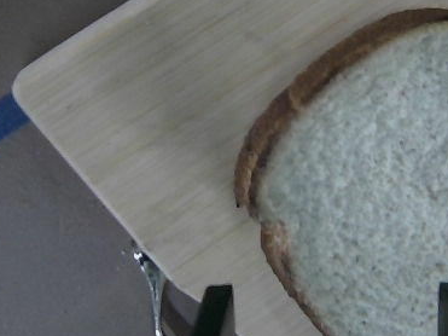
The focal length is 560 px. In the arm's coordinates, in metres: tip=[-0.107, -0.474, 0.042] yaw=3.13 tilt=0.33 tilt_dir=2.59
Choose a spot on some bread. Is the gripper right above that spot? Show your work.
Bread: at (405, 169)
Spot straight below the gripper: (314, 281)
Offset right in the picture ≈ 0.029 m
Offset up in the picture ≈ 0.035 m
Picture right, in the arm's axes = (cos(yaw), sin(yaw)) = (cos(3.13), sin(3.13)) = (-1.000, 0.012)
Picture up, in the arm's axes = (-sin(yaw), cos(yaw)) = (-0.012, -1.000)
Move = offset right × picture right + offset up × picture up = 0.029 × (-1.000, 0.012) + 0.035 × (-0.012, -1.000) = (-0.029, -0.035) m
Target = tip + move = (-0.107, -0.474) + (-0.029, -0.035) = (-0.136, -0.509) m
Length of the move = √((-0.029)² + (-0.035)²) = 0.045 m
Lined up (within 0.02 m)? 0.045 ≥ 0.02, so no
